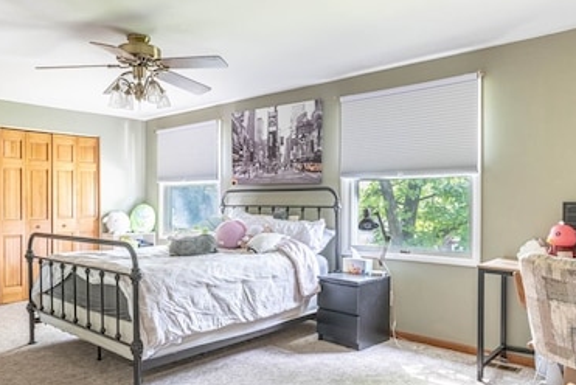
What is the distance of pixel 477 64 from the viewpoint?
4047 mm

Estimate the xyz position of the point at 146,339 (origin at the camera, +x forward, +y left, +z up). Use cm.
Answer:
(295, 91, -94)

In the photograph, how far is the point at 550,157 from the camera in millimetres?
3692

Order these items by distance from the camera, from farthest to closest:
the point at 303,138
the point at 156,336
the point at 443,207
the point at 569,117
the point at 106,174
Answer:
the point at 106,174
the point at 303,138
the point at 443,207
the point at 569,117
the point at 156,336

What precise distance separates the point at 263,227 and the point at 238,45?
1.80m

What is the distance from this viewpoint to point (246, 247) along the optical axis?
14.5 feet

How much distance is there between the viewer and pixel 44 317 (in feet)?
12.6

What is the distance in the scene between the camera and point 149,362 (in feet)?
10.1

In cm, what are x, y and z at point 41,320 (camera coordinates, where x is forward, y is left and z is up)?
(389, 211, -110)

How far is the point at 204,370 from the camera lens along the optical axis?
11.3 feet

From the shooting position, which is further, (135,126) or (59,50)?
(135,126)

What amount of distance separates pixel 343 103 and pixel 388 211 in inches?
45.1

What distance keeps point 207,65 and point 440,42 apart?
183cm

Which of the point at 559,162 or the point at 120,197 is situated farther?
the point at 120,197

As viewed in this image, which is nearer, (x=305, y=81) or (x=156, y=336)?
(x=156, y=336)

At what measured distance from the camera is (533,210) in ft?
12.3

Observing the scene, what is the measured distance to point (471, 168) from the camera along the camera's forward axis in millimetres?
4024

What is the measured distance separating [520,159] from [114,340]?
10.8 ft

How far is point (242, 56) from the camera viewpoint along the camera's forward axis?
4122 millimetres

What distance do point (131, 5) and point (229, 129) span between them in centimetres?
299

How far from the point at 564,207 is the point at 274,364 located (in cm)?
241

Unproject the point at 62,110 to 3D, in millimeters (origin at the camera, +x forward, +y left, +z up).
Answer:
(6107, 2918, 1045)

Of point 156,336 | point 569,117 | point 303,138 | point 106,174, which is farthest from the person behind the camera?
point 106,174
